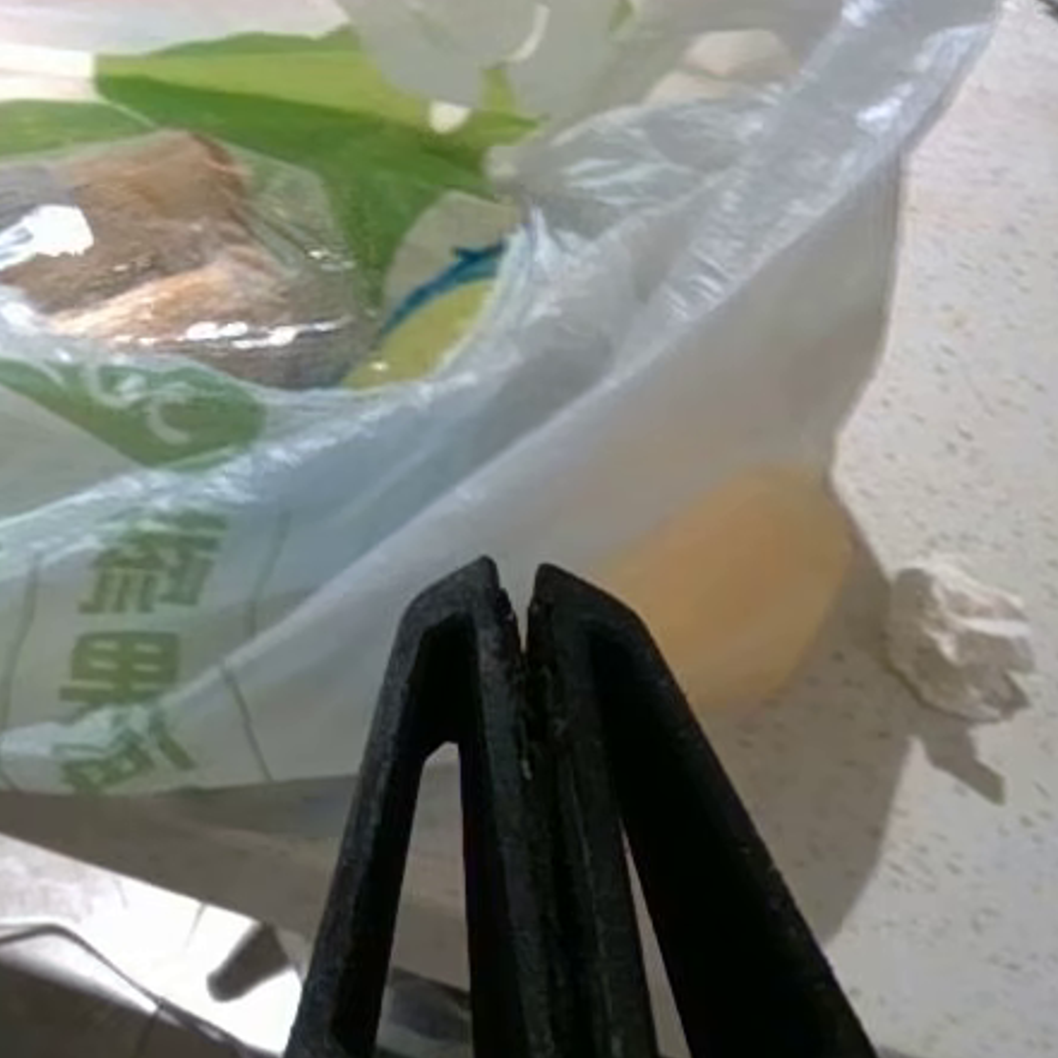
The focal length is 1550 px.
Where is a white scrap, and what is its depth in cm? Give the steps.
Location: (951, 632)
Edges: (886, 629), (1029, 649)
Size in the image = √((1029 − 886)² + (649 − 629)²) = 144 px
Physical size ≈ 3.7 cm
Distance = focal length × physical size ÷ size in the image = 1550 × 3.7 ÷ 144 = 39.8 cm
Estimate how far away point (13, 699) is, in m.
0.310
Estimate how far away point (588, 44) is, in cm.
42.3
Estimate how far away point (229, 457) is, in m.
0.330
